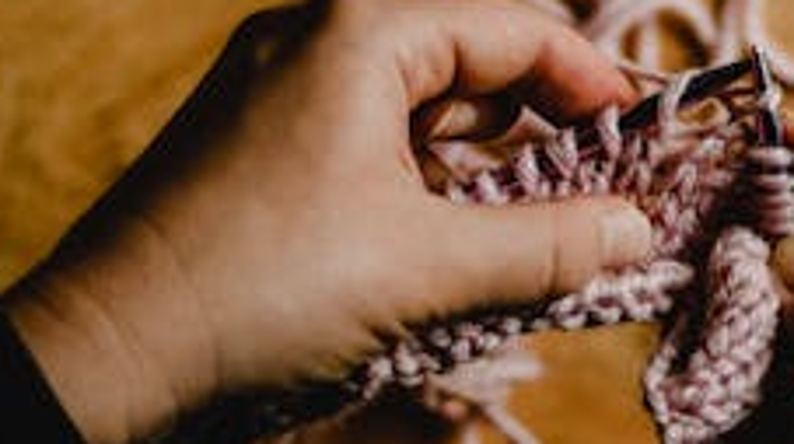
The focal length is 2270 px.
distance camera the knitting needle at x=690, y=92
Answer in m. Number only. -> 0.496
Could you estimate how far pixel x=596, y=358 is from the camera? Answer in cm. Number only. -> 60.6
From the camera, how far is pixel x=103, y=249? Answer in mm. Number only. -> 463
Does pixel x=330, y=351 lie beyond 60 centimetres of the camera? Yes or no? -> no
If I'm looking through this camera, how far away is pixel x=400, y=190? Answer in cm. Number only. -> 47.0
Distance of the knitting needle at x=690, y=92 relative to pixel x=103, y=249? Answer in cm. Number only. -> 13.0
